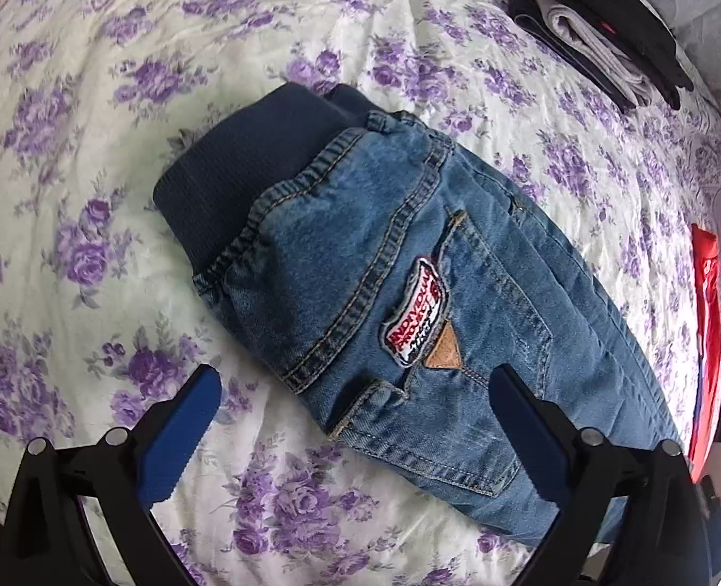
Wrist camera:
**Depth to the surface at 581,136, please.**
Approx. 24.6 cm.

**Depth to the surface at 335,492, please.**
Approx. 14.4 cm.

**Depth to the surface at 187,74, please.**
Approx. 13.6 cm.

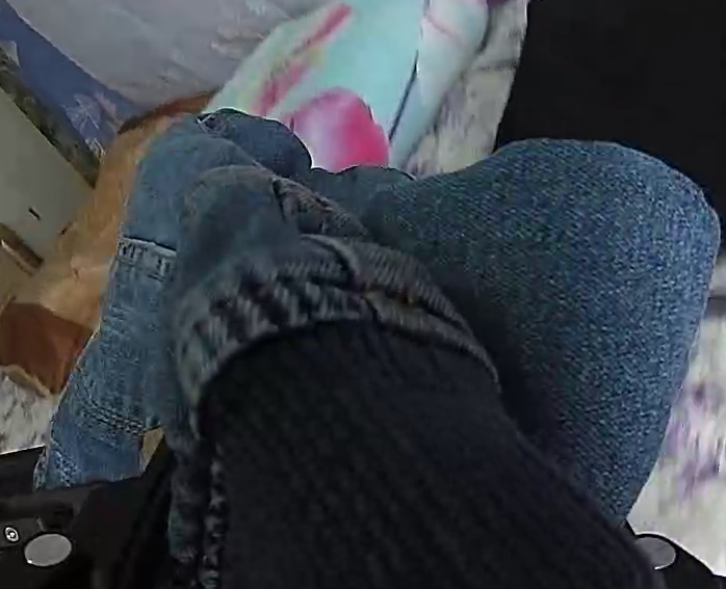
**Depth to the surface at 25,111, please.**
Approx. 169.6 cm.

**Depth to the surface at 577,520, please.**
Approx. 6.3 cm.

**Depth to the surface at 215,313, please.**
Approx. 8.0 cm.

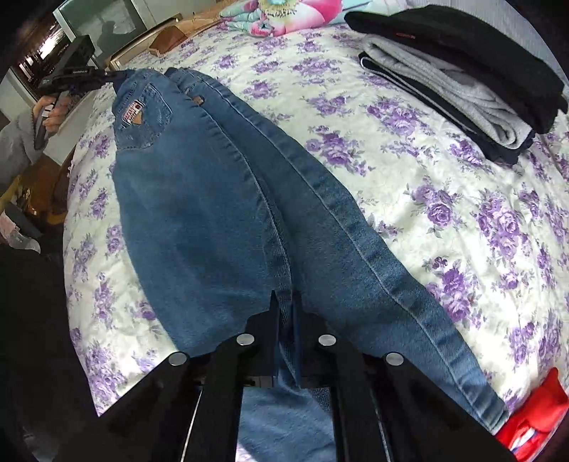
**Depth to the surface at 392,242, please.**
Approx. 14.6 cm.

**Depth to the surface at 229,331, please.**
Approx. 13.7 cm.

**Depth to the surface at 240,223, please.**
Approx. 16.5 cm.

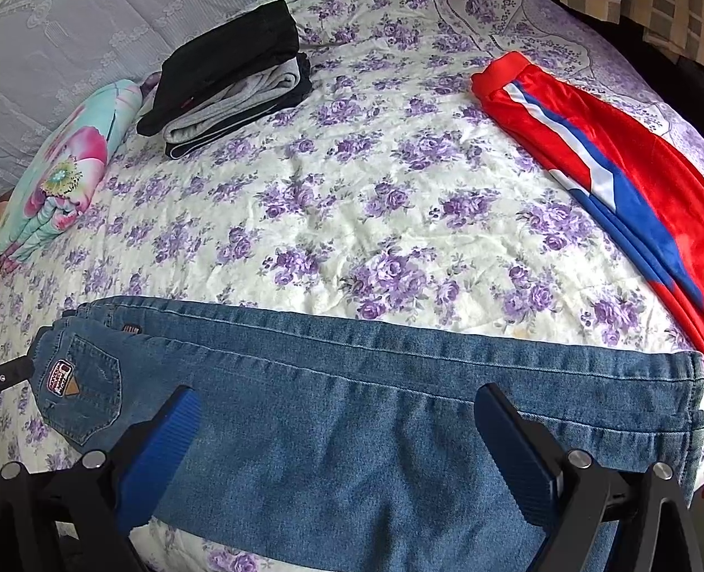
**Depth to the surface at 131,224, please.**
Approx. 42.9 cm.

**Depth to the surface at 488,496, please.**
Approx. 15.3 cm.

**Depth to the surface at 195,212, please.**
Approx. 38.6 cm.

